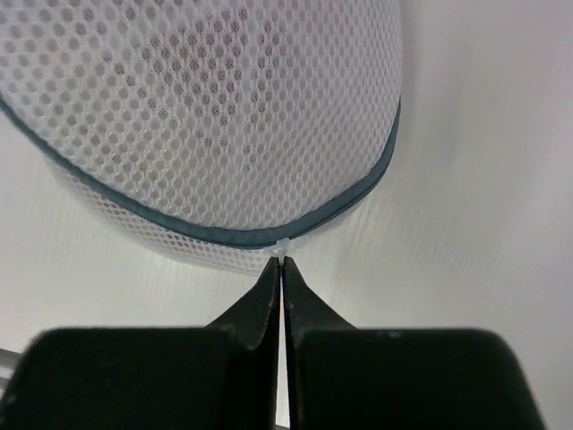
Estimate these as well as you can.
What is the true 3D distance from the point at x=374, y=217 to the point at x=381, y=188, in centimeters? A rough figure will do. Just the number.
2
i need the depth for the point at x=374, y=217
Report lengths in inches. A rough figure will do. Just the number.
9
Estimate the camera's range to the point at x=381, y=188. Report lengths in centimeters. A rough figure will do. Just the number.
21
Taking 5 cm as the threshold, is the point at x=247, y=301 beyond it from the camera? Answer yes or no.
yes
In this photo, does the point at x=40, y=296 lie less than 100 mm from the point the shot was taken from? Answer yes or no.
no
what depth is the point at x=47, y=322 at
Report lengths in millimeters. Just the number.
252
